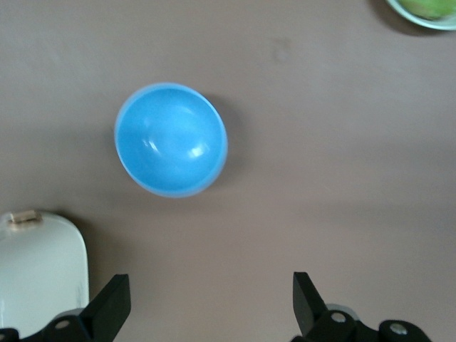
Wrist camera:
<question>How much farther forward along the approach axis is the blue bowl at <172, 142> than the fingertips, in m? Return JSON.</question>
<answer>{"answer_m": 0.223}</answer>
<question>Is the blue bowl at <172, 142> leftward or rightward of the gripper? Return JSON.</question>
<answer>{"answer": "left"}</answer>
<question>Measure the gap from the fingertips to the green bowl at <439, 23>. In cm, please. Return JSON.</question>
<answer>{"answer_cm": 39.2}</answer>
